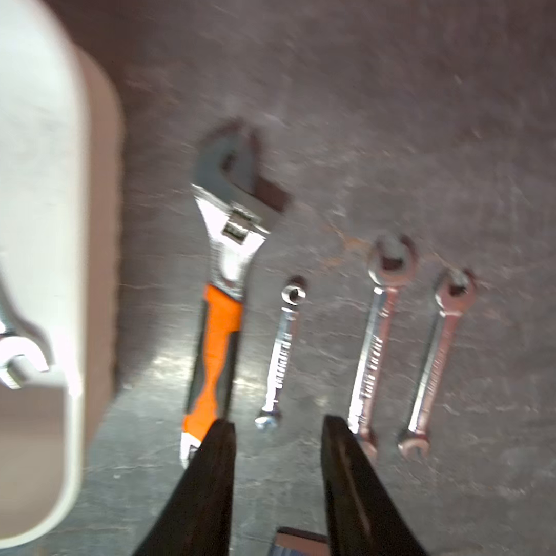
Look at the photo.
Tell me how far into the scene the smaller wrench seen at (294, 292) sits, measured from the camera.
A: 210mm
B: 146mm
A
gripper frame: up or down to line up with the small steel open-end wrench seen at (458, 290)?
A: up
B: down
B
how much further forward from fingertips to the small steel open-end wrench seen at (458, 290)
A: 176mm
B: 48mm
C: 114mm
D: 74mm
C
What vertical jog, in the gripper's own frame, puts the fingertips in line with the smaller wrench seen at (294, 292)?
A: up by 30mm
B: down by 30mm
B
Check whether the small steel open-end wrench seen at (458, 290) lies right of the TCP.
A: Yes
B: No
A
